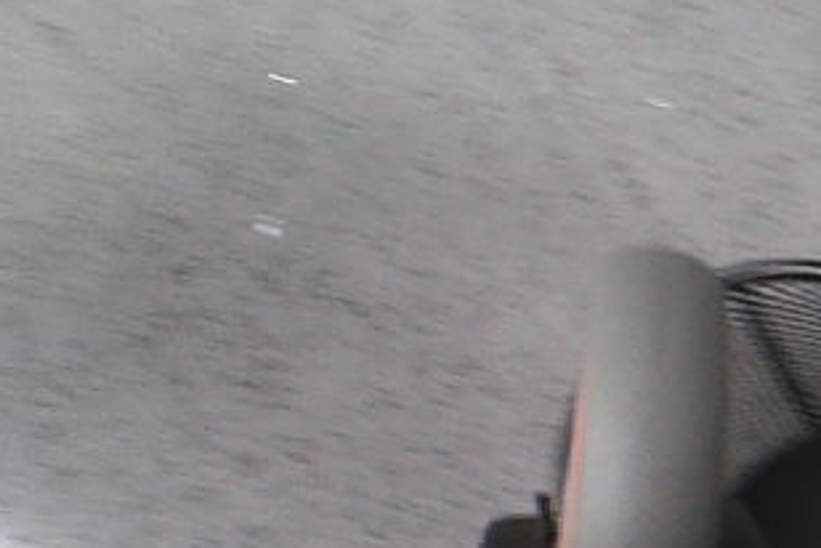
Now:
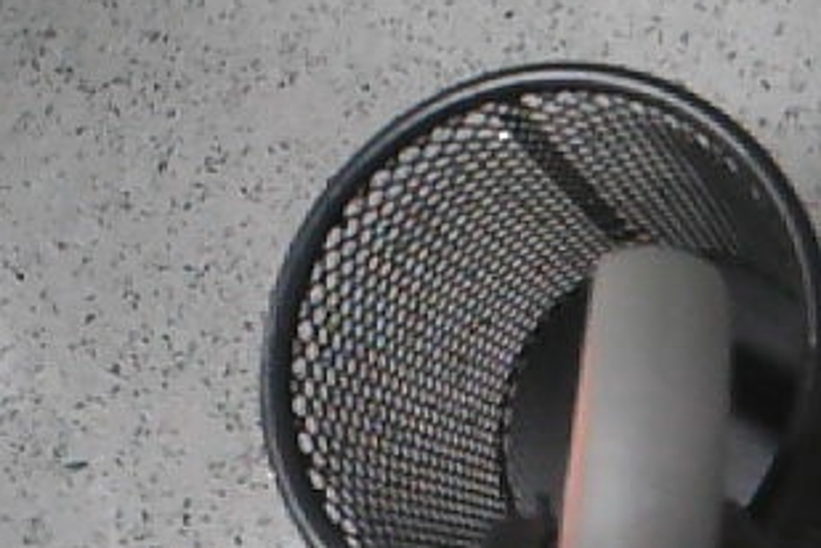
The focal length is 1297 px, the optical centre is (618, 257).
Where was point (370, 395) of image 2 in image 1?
hidden
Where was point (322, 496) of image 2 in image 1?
out of view
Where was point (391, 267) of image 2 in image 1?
hidden
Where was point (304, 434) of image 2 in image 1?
hidden
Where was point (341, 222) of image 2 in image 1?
hidden
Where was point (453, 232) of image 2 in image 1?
hidden
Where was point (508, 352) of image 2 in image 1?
hidden
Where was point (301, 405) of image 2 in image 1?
hidden
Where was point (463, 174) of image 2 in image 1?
hidden
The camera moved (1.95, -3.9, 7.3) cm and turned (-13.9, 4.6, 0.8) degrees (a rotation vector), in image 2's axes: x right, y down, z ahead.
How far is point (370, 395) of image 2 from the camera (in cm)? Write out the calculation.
In image 1: hidden, so can't triangulate
Estimated depth ≈ 22.5 cm
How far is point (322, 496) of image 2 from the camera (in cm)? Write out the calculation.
In image 1: out of view, so can't triangulate
Estimated depth ≈ 19.9 cm
